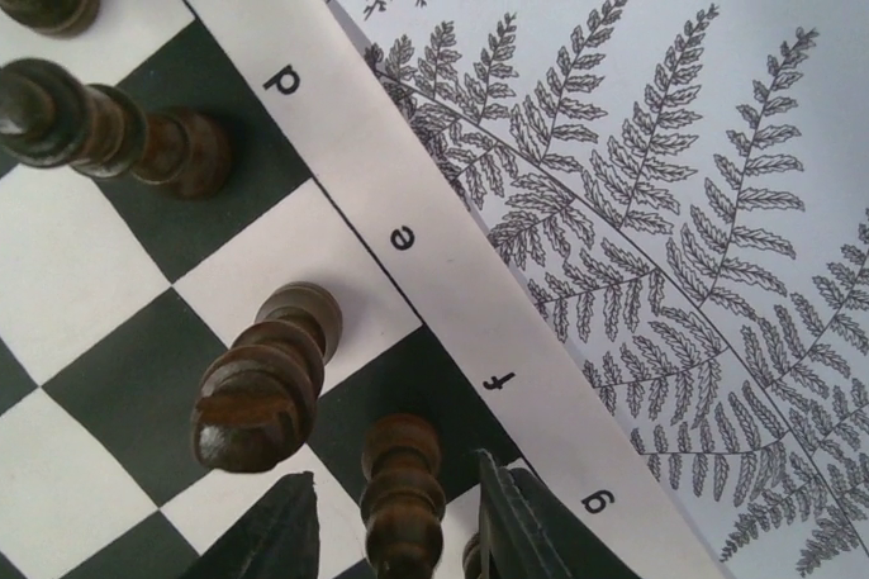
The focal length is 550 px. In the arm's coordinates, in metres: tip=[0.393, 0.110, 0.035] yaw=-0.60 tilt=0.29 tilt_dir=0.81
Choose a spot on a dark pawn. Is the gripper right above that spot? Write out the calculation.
Dark pawn: at (62, 123)
Spot straight below the gripper: (409, 502)
Offset right in the image ≈ -0.040 m
Offset up in the image ≈ 0.061 m
Image right, in the arm's axes = (cos(yaw), sin(yaw)) = (cos(-0.60), sin(-0.60)) = (0.825, -0.565)
Image up, in the arm's axes = (-sin(yaw), cos(yaw)) = (0.565, 0.825)
Move = offset right · image right + offset up · image up = -0.040 · (0.825, -0.565) + 0.061 · (0.565, 0.825) = (0.001, 0.073) m
Target = tip + move = (0.393, 0.110) + (0.001, 0.073) = (0.394, 0.183) m
Length of the move = √(0.001² + 0.073²) = 0.073 m
Lined up (within 0.02 m)? 0.073 ≥ 0.02, so no
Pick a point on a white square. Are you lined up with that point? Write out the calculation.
White square: at (32, 480)
Spot straight below the gripper: (409, 502)
Offset right in the image ≈ -0.083 m
Offset up in the image ≈ -0.007 m, after correcting for the viewing angle (in raw pixels, the point is above the landing spot)
Image right, in the arm's axes = (cos(yaw), sin(yaw)) = (cos(-0.60), sin(-0.60)) = (0.825, -0.565)
Image up, in the arm's axes = (-sin(yaw), cos(yaw)) = (0.565, 0.825)
Move = offset right · image right + offset up · image up = -0.083 · (0.825, -0.565) + (-0.007) · (0.565, 0.825) = (-0.072, 0.041) m
Target = tip + move = (0.393, 0.110) + (-0.072, 0.041) = (0.321, 0.151) m
Length of the move = √((-0.072)² + 0.041²) = 0.083 m
Lined up (within 0.02 m)? 0.083 ≥ 0.02, so no
